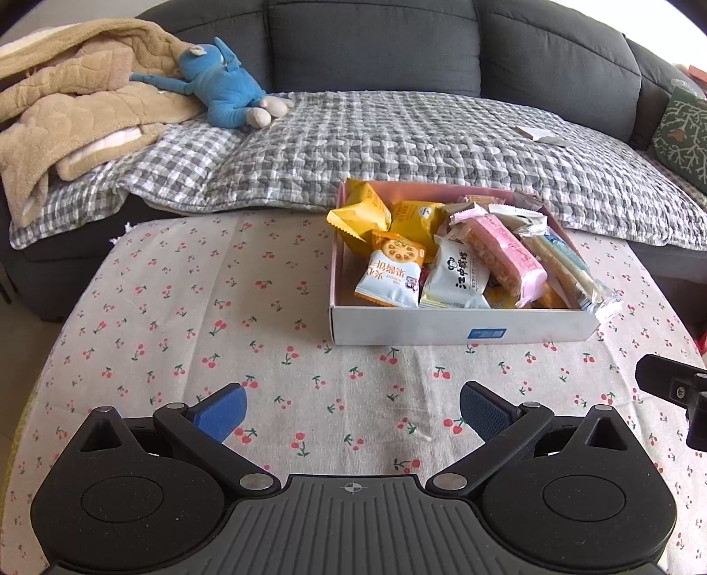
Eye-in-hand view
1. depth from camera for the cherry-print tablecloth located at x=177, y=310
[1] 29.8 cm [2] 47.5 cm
[1] 29.8 cm
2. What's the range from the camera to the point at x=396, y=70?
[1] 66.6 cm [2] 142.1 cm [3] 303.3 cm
[1] 66.6 cm
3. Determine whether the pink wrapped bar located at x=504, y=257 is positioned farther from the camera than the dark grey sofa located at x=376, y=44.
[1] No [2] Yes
[1] No
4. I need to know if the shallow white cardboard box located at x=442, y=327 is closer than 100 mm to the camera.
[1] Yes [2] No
[2] No
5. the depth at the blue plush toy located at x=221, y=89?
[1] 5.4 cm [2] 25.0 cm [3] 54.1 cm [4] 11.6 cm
[3] 54.1 cm
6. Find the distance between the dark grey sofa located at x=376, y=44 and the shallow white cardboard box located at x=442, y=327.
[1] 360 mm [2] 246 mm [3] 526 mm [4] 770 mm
[4] 770 mm
